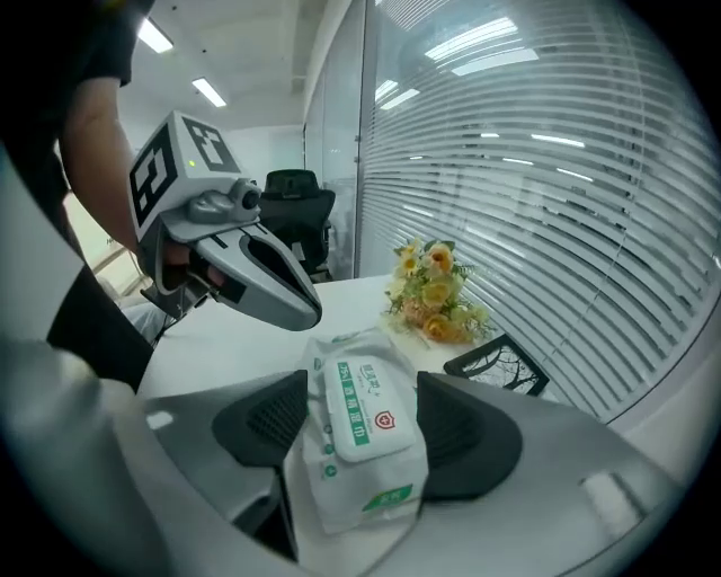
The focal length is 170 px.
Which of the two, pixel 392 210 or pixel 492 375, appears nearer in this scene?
pixel 492 375

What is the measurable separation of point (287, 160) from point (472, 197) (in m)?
4.97

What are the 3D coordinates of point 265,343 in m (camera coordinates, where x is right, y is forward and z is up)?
(-0.157, 0.250, -0.091)

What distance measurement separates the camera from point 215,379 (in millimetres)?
185

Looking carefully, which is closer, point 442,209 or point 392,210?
point 442,209

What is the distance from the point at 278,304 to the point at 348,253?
1.08 metres

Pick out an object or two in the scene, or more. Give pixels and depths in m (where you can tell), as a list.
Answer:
- lid [364,411]: 0.132 m
- wet wipes pack [358,487]

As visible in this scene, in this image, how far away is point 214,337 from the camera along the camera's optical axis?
0.24 meters

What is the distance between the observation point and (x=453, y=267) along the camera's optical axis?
0.26 m

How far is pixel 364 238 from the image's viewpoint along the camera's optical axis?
927 millimetres

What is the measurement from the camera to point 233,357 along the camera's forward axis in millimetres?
219

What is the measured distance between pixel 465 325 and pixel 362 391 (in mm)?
216

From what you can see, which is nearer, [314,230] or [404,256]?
[404,256]

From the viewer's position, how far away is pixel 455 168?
0.33 metres

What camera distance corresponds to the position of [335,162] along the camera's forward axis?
1.13 metres

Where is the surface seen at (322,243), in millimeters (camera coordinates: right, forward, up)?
(-314, 1343, 352)

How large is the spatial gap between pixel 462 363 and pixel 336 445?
212mm

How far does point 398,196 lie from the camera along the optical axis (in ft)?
1.89
